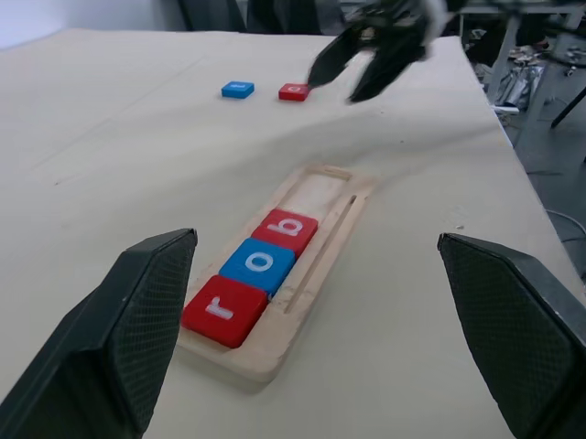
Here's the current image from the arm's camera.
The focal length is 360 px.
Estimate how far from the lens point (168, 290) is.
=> Around 7.9 centimetres.
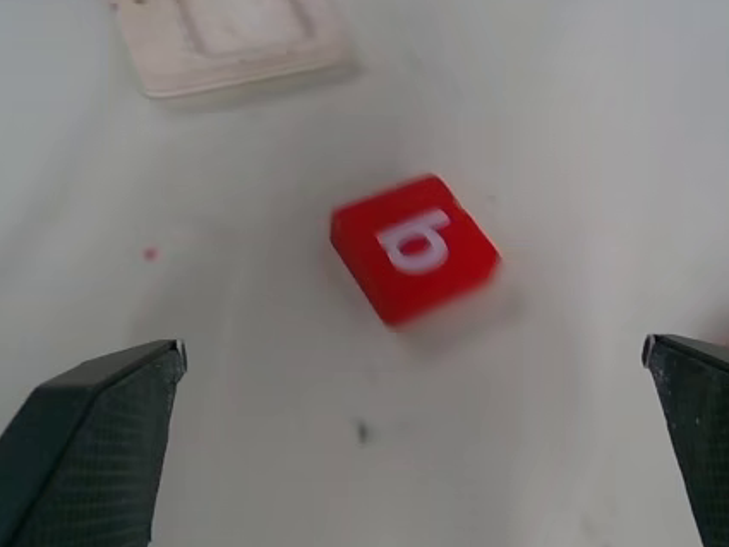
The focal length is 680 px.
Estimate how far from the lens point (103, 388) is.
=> Around 7.7 centimetres.
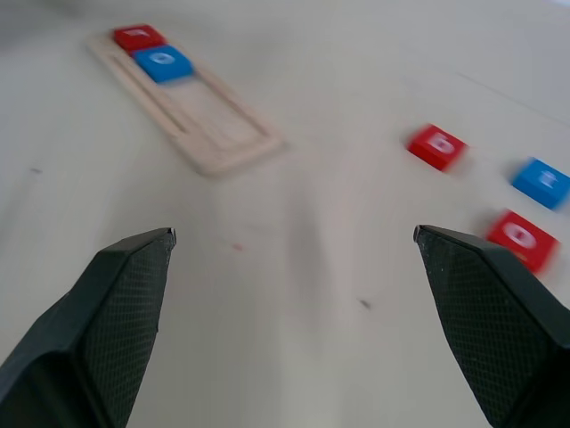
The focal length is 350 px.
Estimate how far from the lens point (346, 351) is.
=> Around 14.9 centimetres.
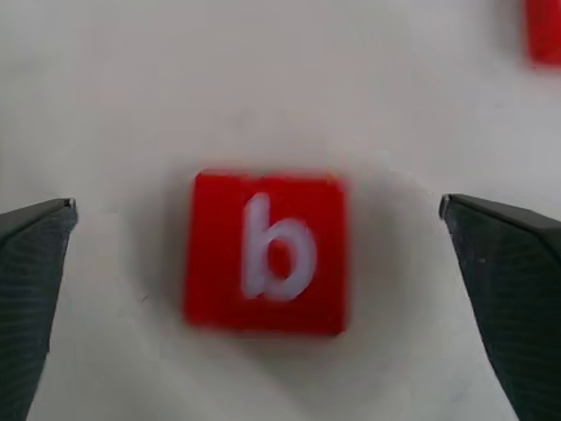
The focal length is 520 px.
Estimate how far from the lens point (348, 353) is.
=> Around 10.6 centimetres.
